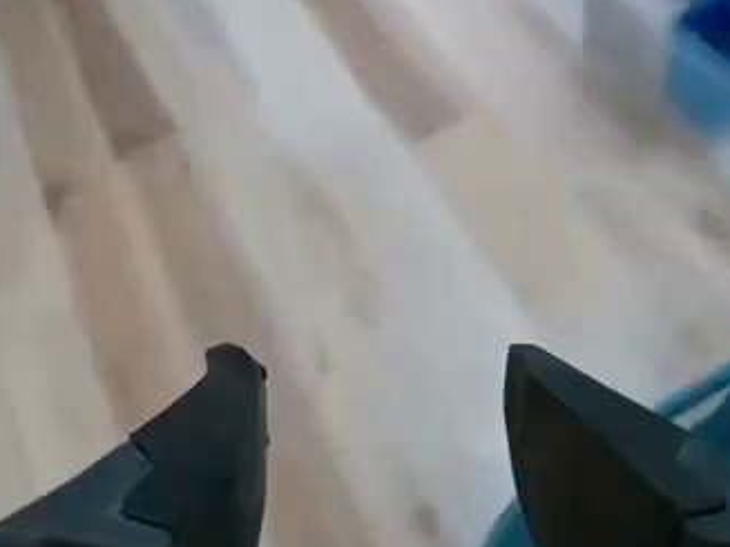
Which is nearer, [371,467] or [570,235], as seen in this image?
[371,467]

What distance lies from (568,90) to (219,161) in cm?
16.9

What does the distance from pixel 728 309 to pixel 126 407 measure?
0.808ft

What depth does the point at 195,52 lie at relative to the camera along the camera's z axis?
0.401 m

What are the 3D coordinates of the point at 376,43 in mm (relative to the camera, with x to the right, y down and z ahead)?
(5, -119, 376)

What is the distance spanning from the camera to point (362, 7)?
1.278 ft

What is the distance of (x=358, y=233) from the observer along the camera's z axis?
329 millimetres

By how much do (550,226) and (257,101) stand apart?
0.536 feet

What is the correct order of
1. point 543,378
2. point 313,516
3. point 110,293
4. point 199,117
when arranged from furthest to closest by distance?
point 199,117 → point 110,293 → point 313,516 → point 543,378

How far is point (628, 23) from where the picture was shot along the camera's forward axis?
0.296 meters

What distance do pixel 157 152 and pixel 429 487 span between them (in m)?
0.220

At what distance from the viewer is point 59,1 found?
450mm

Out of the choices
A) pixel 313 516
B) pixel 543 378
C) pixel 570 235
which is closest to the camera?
pixel 543 378

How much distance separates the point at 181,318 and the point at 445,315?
11.9 centimetres

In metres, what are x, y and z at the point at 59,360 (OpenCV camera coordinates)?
(-0.143, 0.041, 0.332)

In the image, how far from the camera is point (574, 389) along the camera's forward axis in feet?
0.296

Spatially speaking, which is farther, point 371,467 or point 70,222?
point 70,222

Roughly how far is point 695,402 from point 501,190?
146 mm

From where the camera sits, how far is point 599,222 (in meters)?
0.307

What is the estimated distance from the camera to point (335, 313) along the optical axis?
313 millimetres

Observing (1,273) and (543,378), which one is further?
(1,273)

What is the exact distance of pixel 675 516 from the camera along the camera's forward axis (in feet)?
0.212

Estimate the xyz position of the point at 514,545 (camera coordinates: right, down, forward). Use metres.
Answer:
(0.038, 0.071, 0.194)
